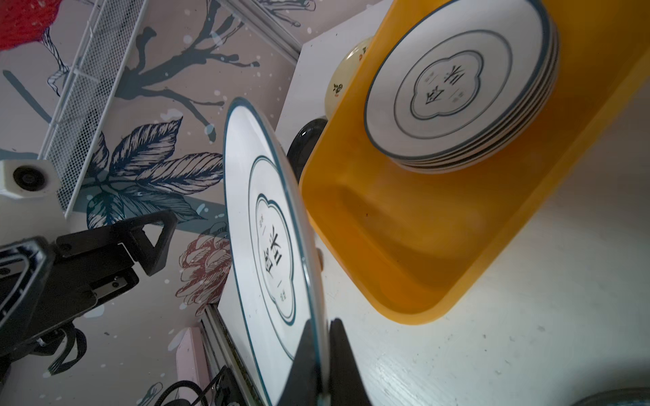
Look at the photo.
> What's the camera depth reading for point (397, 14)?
Approximately 28.9 cm.
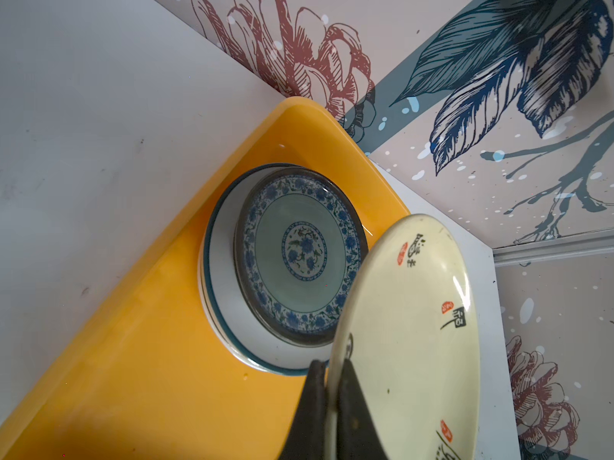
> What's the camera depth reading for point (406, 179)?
Approximately 49.8 cm.
